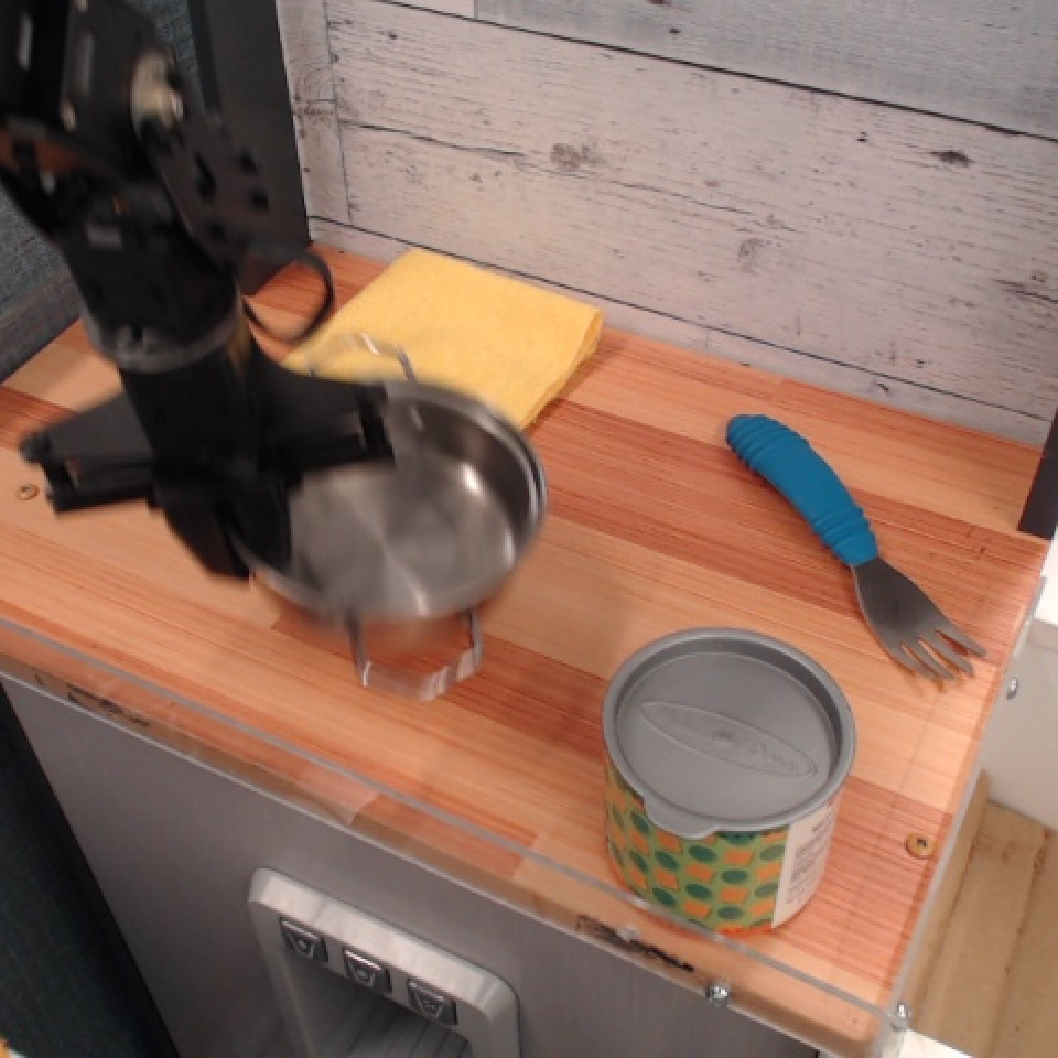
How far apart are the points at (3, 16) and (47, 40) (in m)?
0.01
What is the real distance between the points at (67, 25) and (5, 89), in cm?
1.9
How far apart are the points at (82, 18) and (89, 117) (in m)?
0.02
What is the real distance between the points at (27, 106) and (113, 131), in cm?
2.2
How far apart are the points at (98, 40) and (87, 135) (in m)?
0.02
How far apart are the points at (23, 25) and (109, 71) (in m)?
0.02
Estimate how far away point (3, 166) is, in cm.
28.9
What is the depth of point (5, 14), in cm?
24.4
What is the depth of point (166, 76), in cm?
29.6
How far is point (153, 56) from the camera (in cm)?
28.8
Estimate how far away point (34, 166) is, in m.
0.28
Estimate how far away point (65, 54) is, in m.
0.26
